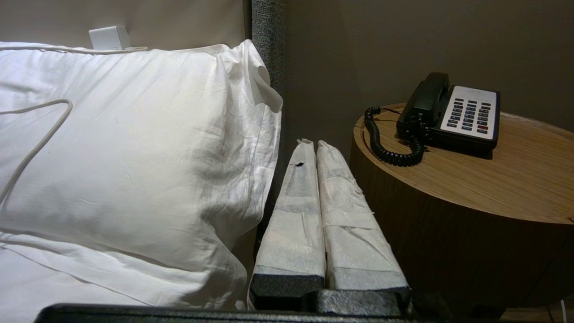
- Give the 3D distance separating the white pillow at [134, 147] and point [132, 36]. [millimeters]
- I'd say 360 mm.
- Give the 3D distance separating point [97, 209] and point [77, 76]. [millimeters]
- I'd say 267 mm.
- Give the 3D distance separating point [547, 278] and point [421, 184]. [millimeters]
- I'd say 193 mm.
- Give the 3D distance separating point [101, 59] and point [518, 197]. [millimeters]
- I'd say 637 mm.
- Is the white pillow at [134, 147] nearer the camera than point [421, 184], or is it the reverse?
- I'd say the white pillow at [134, 147].
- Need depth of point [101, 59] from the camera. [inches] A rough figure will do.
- Roughly 18 in from the viewpoint.
